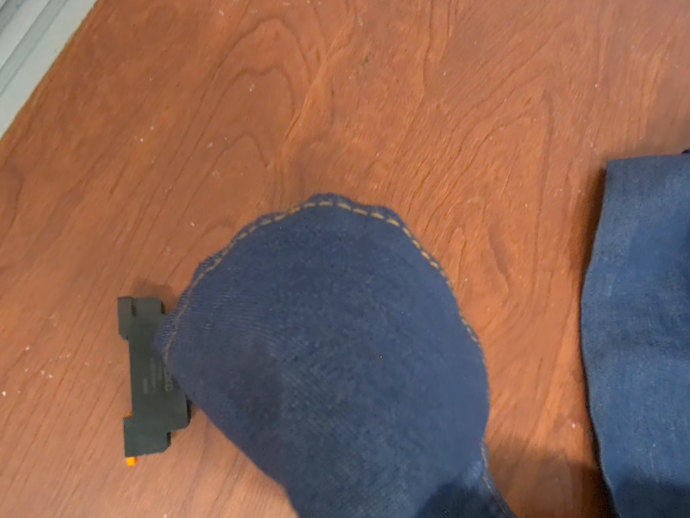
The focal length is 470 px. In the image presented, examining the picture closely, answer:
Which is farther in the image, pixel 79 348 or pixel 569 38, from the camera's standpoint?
pixel 569 38

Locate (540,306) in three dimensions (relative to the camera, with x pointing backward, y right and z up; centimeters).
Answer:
(-30.5, 13.0, -3.0)

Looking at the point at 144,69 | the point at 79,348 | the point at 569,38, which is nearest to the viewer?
the point at 79,348

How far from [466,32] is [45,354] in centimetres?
31.8

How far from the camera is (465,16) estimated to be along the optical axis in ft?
1.12

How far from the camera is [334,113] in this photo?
30.3 cm

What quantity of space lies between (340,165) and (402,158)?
0.137ft

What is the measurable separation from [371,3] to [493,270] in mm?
183

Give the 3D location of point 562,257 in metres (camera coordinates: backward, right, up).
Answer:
(-0.316, 0.148, 0.000)

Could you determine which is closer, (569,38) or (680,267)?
(680,267)

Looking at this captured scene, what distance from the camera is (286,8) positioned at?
1.022 ft

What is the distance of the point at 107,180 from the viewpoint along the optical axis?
26.7 centimetres

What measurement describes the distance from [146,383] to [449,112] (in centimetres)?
24.0

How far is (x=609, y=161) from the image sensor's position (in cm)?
32.5

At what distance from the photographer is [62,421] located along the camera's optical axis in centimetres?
23.7

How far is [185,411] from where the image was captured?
229mm

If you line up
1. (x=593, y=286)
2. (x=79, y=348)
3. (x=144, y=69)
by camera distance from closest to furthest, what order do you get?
(x=79, y=348), (x=144, y=69), (x=593, y=286)

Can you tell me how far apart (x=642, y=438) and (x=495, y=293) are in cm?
13.3

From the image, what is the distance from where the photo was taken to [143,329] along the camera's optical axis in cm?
23.3

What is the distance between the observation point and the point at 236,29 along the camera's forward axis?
0.989 ft

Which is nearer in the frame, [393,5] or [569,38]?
[393,5]

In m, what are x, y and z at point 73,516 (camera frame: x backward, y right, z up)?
(-0.228, -0.133, -0.119)

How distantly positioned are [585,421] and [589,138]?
0.612 feet
